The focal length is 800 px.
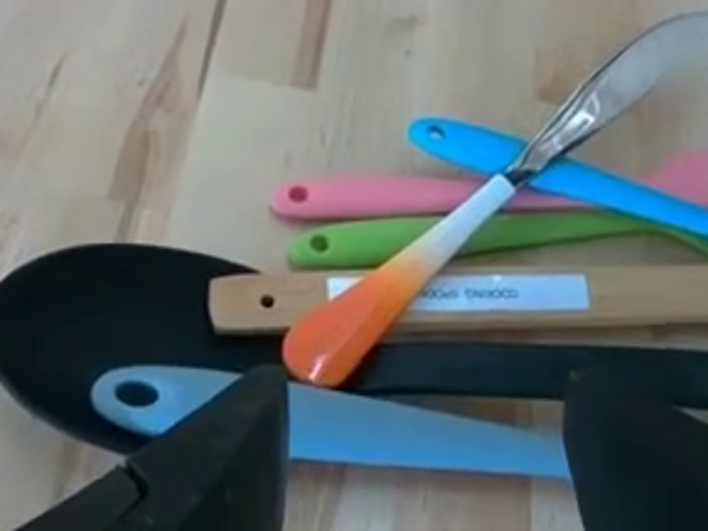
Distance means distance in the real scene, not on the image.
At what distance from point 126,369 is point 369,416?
0.246ft

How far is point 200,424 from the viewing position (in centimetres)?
8.5

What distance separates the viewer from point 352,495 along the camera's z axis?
0.253m

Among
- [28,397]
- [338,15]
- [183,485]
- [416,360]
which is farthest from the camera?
[338,15]

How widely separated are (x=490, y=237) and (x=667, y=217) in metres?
0.066

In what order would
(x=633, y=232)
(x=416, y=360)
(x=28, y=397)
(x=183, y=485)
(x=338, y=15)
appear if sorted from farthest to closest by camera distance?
(x=338, y=15) > (x=633, y=232) > (x=416, y=360) > (x=28, y=397) > (x=183, y=485)

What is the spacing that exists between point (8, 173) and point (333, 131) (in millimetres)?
123

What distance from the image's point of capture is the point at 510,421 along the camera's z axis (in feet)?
0.871

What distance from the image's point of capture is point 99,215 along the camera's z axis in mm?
287

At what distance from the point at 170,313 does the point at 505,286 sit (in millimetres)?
113

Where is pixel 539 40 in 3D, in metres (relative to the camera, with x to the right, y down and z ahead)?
(0.084, -0.102, 0.358)

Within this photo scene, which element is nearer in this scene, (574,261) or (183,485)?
(183,485)

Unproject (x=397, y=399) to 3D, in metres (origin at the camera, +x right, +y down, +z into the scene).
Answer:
(0.014, 0.044, 0.261)

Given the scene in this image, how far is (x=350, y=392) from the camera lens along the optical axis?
25.3cm

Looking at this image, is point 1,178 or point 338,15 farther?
point 338,15

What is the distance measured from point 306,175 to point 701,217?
14.8 centimetres

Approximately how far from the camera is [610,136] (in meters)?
0.332

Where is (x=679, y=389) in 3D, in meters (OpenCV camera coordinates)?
(0.107, 0.041, 0.262)

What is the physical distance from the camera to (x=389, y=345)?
0.858 ft

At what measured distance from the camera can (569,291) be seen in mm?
279

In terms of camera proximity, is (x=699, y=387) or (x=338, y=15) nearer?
(x=699, y=387)

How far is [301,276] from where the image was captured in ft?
0.878

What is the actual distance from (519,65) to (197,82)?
140mm
